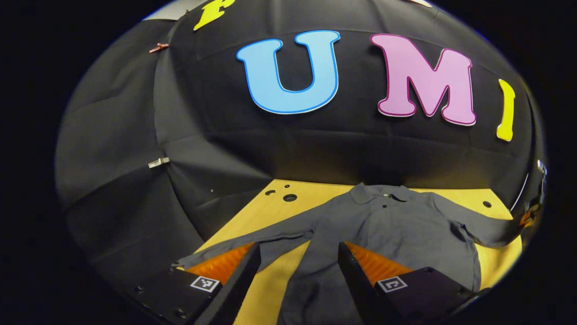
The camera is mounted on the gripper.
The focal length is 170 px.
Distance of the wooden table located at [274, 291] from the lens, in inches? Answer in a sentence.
Along the camera's viewing axis, the wooden table located at [274, 291] is 9.2 in out.
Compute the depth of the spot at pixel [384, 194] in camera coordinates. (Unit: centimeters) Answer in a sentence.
In camera coordinates, the spot at pixel [384, 194] has a depth of 49.8 cm.
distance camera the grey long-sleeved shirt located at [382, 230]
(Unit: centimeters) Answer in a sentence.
The grey long-sleeved shirt located at [382, 230] lies at roughly 34.9 cm from the camera.
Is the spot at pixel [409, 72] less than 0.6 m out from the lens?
Yes
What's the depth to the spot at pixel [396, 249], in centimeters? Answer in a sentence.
The spot at pixel [396, 249] lies at roughly 26.9 cm from the camera.
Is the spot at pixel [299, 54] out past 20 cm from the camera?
Yes
